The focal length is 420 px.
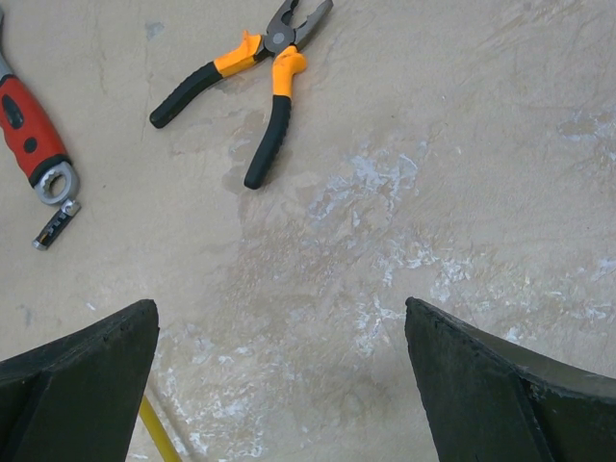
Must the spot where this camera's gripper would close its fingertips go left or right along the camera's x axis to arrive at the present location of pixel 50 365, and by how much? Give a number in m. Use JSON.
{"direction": "left", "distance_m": 0.042}

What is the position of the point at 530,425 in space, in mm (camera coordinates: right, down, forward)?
(39, 34, 74)

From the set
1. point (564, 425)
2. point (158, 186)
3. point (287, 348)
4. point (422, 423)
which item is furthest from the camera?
point (158, 186)

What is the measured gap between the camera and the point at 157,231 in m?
0.272

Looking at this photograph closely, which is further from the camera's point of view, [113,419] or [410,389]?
[410,389]

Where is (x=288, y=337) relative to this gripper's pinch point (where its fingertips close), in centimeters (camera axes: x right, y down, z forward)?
(-0.1, 3.2, 8.6)

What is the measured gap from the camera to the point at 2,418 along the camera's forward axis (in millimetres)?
64

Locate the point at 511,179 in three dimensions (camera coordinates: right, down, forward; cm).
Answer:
(10.8, -2.7, 22.7)

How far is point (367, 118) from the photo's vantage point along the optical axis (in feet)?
0.839

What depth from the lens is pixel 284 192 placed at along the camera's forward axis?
25.7 centimetres

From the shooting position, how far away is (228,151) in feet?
0.897

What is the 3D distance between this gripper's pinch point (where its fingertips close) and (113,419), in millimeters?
62

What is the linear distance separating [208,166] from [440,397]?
209mm

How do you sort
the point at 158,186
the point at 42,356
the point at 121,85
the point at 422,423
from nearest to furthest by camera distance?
the point at 42,356, the point at 422,423, the point at 158,186, the point at 121,85

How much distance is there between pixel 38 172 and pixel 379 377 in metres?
0.273

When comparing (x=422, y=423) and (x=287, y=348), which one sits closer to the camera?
(x=422, y=423)

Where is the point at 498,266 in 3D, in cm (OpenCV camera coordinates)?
(9.7, 1.8, 21.8)

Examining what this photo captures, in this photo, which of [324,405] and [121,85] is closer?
[324,405]

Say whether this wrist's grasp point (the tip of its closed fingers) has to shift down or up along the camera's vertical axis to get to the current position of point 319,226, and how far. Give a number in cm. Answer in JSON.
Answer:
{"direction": "up", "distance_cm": 3.1}

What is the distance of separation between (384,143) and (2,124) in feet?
0.963

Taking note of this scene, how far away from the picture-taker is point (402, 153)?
245 mm

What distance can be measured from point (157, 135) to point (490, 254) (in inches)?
8.96

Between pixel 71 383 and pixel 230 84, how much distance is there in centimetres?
24.2

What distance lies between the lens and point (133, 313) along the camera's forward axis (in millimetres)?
121

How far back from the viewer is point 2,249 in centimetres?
30.1

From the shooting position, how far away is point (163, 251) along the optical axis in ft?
0.875

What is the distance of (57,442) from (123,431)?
3.6cm
